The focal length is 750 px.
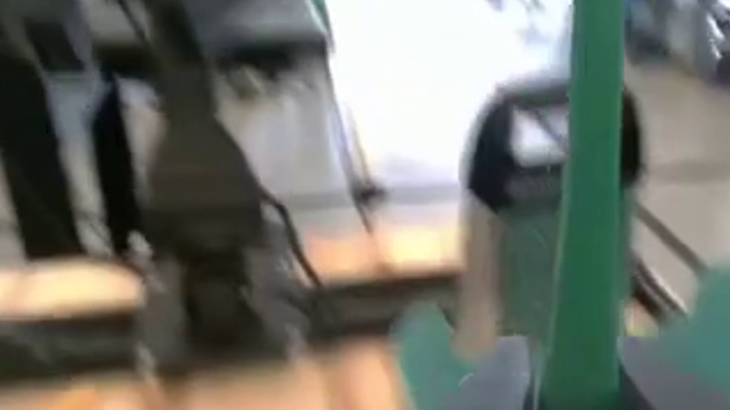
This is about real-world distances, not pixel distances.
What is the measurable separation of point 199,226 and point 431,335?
0.668 ft

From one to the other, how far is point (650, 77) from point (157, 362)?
4.20 metres

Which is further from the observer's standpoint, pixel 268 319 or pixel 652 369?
pixel 268 319

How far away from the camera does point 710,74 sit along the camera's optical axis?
409.9 cm

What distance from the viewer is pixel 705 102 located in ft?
12.63

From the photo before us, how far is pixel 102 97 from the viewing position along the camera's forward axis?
1.37m

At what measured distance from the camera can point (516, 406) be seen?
78mm

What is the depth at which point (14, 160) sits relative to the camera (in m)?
1.03

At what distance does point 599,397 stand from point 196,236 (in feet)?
1.65

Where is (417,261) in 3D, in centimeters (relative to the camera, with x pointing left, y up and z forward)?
(-5.4, -5.5, 72.9)

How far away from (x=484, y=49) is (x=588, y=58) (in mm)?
4516

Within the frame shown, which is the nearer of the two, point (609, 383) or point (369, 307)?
point (609, 383)

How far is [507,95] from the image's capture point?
0.44m

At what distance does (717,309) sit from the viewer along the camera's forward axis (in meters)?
0.48

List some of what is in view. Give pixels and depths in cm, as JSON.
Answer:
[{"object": "green-handled gold spoon", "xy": [588, 120], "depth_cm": 8.7}]

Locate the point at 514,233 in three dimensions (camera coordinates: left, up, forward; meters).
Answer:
(-0.093, -0.018, 0.451)

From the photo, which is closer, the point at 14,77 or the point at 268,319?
the point at 268,319

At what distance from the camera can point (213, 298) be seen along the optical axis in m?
0.59
